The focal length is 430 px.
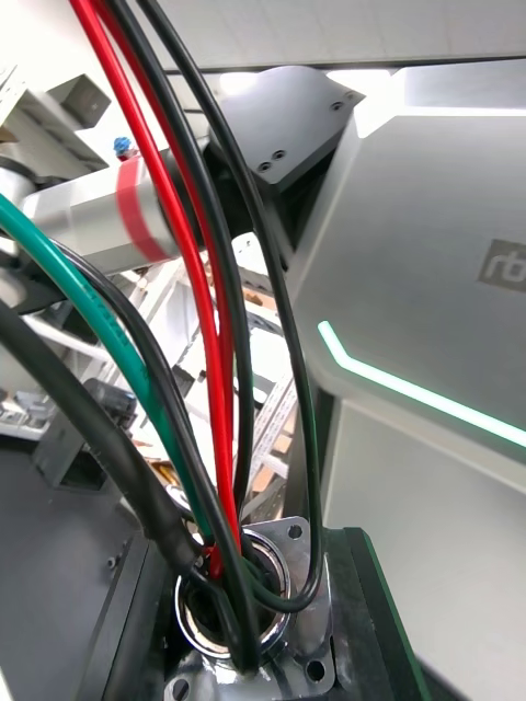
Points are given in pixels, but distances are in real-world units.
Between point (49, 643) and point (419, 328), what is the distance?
183.4 cm

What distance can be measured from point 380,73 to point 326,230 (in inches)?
107.09

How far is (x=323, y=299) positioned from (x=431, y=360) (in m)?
0.06

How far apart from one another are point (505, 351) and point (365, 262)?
0.07 m

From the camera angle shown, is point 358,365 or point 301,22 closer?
point 358,365

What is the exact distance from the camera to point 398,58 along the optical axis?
2.25 meters

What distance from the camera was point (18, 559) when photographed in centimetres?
171.5

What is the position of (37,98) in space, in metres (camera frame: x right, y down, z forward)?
(-1.124, -1.276, 2.158)

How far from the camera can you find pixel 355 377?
0.19 meters

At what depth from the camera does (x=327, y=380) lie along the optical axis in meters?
0.20

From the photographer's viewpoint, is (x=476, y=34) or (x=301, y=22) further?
(x=301, y=22)

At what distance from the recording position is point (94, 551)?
80.44 inches

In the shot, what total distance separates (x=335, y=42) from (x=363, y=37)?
17.1 centimetres

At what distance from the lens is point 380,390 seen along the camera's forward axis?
0.18 metres

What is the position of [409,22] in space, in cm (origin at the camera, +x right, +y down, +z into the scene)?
(71.9, -156.8, 203.6)

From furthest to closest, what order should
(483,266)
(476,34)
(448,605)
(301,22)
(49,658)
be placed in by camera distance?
(301,22)
(476,34)
(49,658)
(448,605)
(483,266)

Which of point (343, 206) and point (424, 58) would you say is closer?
point (343, 206)

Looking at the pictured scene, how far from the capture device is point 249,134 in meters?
0.28

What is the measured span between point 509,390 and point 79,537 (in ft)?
7.68

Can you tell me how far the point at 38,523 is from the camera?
79.30 inches

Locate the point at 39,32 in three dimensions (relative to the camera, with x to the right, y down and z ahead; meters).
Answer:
(-1.198, -1.734, 2.324)

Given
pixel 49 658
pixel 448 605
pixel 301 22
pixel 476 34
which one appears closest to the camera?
pixel 448 605

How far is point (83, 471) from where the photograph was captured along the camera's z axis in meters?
2.55
